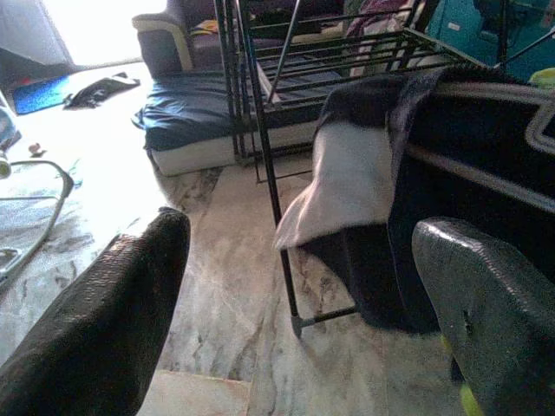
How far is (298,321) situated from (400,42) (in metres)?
0.845

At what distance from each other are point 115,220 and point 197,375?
0.643 m

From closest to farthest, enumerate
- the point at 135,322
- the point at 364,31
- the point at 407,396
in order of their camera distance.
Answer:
the point at 135,322, the point at 407,396, the point at 364,31

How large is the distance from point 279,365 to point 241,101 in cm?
80.0

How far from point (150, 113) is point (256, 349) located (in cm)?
95.7

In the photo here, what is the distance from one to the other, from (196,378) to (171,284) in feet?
2.679

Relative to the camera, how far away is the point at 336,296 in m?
0.924

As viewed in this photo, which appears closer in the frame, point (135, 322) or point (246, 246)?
point (135, 322)

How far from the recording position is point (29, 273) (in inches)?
41.15

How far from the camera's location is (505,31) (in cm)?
74.4

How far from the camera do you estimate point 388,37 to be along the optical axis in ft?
3.445

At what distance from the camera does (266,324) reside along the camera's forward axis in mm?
879

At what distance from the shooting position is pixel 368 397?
0.742 m

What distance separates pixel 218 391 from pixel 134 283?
0.815 metres

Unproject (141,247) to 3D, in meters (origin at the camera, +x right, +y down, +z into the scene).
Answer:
(-0.028, 0.009, 0.071)

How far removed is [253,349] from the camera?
83.4cm

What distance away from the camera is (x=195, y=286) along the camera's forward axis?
0.976 meters

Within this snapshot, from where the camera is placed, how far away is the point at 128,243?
0.236ft

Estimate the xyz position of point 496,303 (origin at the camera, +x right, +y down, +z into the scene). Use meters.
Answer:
(0.040, 0.018, 0.065)

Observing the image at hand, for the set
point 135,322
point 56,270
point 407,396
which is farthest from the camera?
point 56,270

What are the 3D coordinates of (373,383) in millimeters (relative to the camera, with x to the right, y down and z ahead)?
(203, 388, 761)

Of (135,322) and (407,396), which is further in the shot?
(407,396)

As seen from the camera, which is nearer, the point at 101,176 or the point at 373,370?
the point at 373,370
